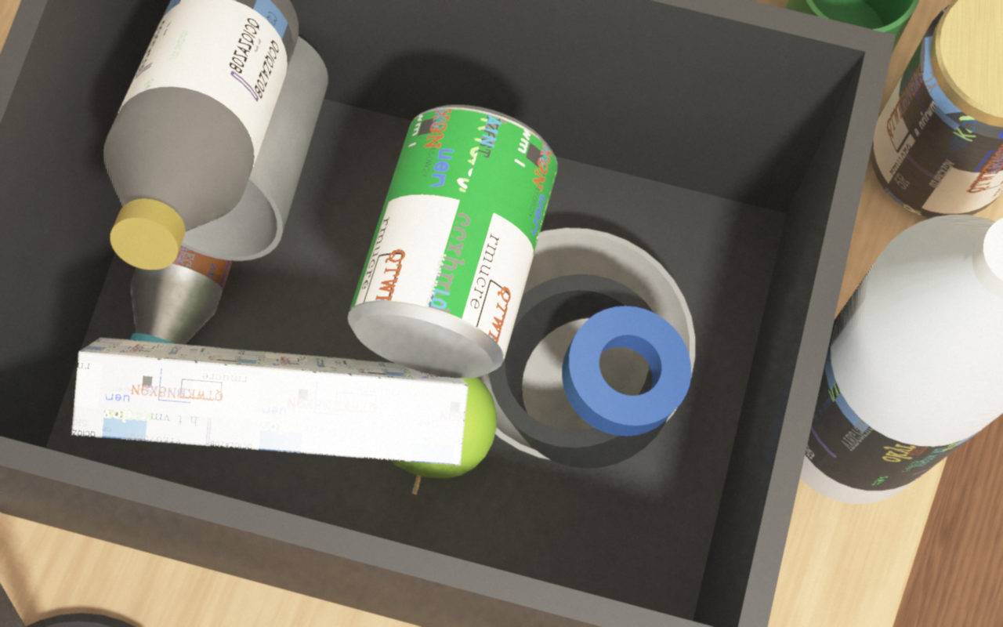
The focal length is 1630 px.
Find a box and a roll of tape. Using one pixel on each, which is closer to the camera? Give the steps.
Box: at (267, 401), depth ≈ 73.3 cm
Roll of tape: at (640, 338), depth ≈ 82.1 cm
Compare the depths: 73.3 < 82.1
Closer: box
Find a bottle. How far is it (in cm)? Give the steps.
Position in the image: (195, 121)
Edge pixels: (123, 102), (259, 149)
Apparent size = √((259 - 123)² + (149 - 102)²) = 144 px
Physical size ≈ 6.5 cm
Distance = focal length · physical size / apparent size = 1630 · 6.5 / 144 = 73.6 cm
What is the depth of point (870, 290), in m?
0.711
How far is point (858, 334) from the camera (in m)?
0.727
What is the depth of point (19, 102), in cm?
76.5
